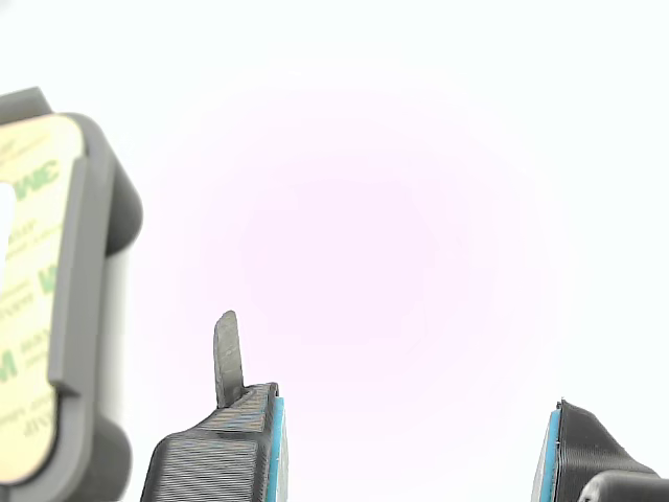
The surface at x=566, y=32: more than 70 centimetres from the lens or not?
no
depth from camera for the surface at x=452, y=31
Close to 36.9 centimetres.
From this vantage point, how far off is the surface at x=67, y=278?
Roughly 25.1 centimetres from the viewpoint.
